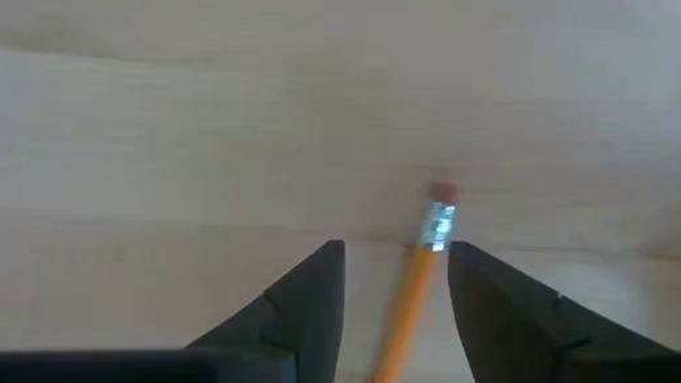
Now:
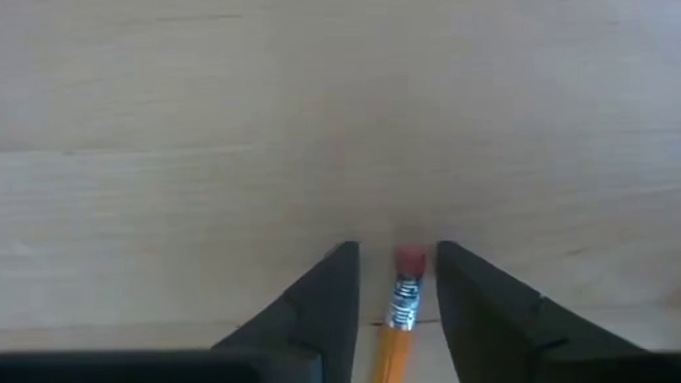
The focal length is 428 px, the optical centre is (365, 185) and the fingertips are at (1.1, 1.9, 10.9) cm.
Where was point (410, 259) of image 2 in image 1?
[447, 189]
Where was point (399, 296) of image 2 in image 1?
[434, 219]
